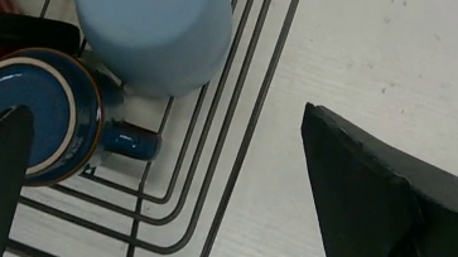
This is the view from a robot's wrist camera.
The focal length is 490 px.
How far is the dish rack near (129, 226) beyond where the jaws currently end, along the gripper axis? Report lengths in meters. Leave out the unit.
0.046
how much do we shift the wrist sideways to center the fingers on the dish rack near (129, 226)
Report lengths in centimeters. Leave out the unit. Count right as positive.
-2.9
